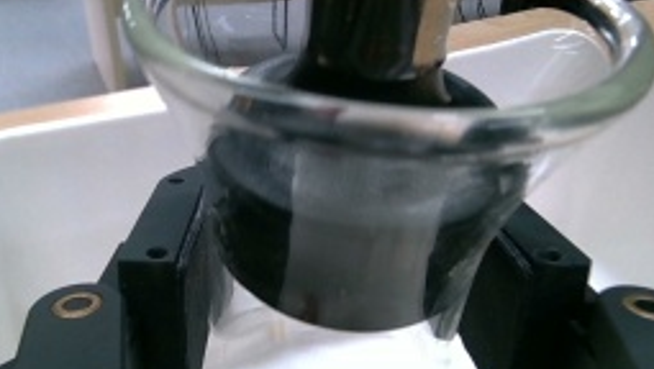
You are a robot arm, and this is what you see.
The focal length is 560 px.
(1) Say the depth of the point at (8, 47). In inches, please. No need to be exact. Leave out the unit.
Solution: 80
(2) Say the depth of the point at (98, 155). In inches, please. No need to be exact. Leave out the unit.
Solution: 6
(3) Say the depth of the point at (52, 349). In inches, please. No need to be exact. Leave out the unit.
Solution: 2
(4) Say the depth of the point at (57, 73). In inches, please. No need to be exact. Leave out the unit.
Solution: 73
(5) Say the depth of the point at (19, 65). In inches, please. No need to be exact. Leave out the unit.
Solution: 75
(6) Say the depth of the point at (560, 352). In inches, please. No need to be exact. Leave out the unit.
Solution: 3
